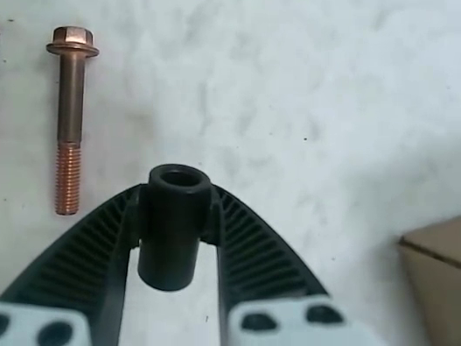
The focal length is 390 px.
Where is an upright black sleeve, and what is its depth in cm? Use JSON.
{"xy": [175, 228], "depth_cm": 11.8}
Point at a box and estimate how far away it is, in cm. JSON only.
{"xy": [434, 276], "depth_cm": 14.0}
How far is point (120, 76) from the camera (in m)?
0.164
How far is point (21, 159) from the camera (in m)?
0.162
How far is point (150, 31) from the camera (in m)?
0.165
